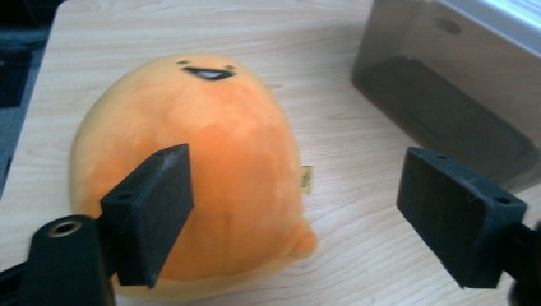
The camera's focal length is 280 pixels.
Input: Distance, the toy at (195, 172) to the spot at (273, 167)? A rough figure will do. Reply in plain English.
Output: 4 centimeters
Input: how far apart the spot at (342, 47) and the spot at (406, 29)
A rough figure will do. Reply in plain English.
Output: Around 12 centimeters, point to point.
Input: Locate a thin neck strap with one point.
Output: I can't find the thin neck strap in this picture.
Input: i need the depth for the spot at (46, 175)
A rough figure will do. Reply in plain English.
Output: Depth: 21 centimeters.
